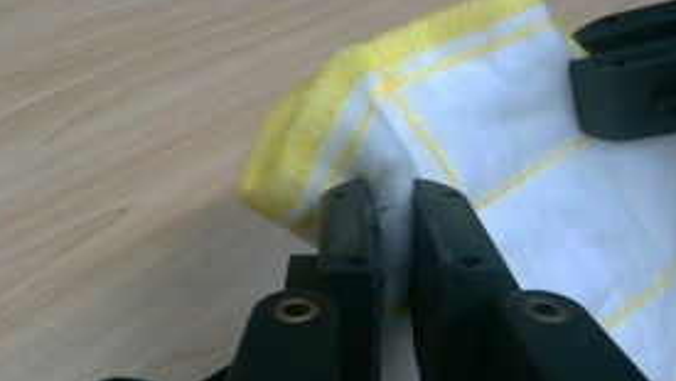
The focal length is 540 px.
camera to point (x=566, y=33) distance pls
(Unit: mm) Format: JSON
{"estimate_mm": 131}
please estimate depth for point (x=153, y=323)
(Unit: mm) Format: JSON
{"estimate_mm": 174}
Let me know the depth of point (x=514, y=38). (Unit: mm) Format: JSON
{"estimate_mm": 122}
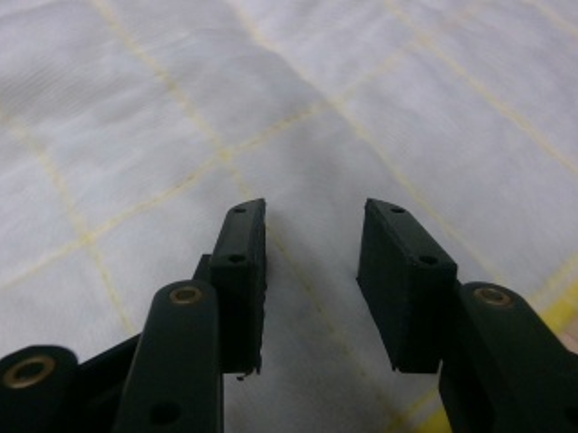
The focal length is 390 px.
camera to point (x=362, y=325) distance pls
(Unit: mm) Format: JSON
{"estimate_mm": 115}
please estimate depth for point (x=372, y=285)
(Unit: mm) Format: JSON
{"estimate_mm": 95}
Let me know the depth of point (x=125, y=249). (Unit: mm) Format: JSON
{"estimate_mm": 133}
